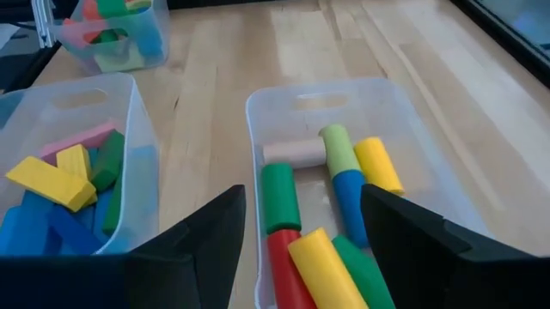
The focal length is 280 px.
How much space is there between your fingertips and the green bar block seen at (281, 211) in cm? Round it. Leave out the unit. 13
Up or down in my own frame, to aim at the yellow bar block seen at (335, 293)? down
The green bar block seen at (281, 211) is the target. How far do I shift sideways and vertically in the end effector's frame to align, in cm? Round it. left 1, down 7
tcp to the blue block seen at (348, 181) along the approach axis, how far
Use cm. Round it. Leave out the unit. 13
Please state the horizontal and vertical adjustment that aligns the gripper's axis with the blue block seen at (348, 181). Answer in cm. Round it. right 5, down 5
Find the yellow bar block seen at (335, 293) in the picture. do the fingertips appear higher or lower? higher
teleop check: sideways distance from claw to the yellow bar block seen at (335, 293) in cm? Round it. right 3
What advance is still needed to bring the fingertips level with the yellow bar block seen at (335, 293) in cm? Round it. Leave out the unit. 4
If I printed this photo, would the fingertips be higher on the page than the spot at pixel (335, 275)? yes
